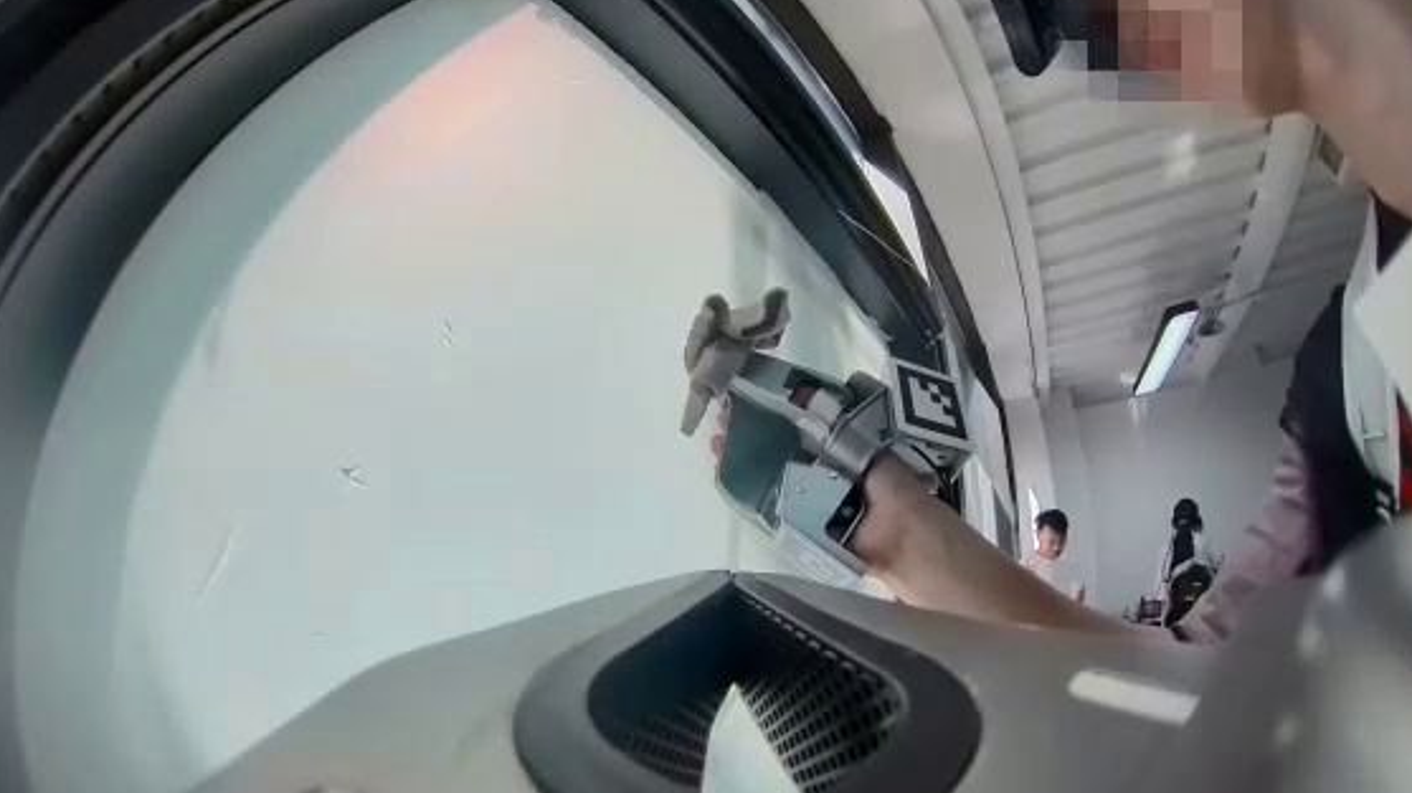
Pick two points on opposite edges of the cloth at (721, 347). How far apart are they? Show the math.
Real size: about 4.4 cm
Edges: (695, 322), (742, 368)
Size in the image = sqrt((742 - 695)^2 + (368 - 322)^2) = 66 px
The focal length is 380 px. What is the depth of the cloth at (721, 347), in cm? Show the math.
Depth = focal length * real size / size in the image = 380 * 4.4 / 66 = 25.3 cm
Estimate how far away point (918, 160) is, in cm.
118.6
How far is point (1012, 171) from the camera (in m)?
1.163
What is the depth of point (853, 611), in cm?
8.0
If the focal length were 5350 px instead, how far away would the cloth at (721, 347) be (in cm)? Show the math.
Depth = focal length * real size / size in the image = 5350 * 4.4 / 66 = 356.7 cm
